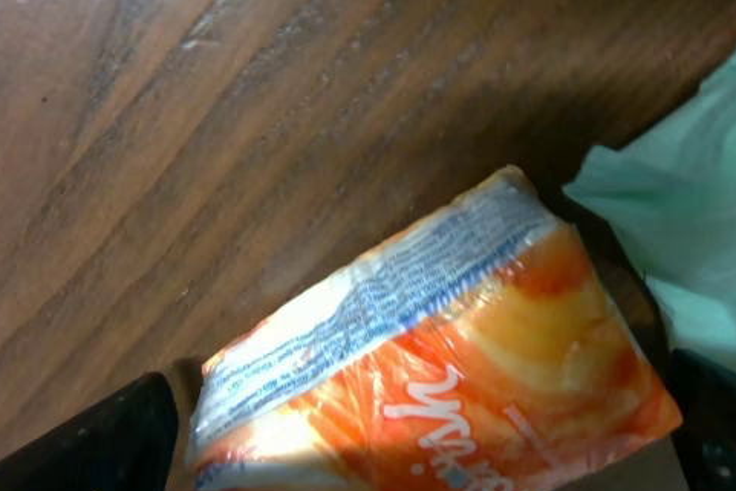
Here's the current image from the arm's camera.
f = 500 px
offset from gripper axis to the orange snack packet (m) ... 0.006 to the right, 0.020 up
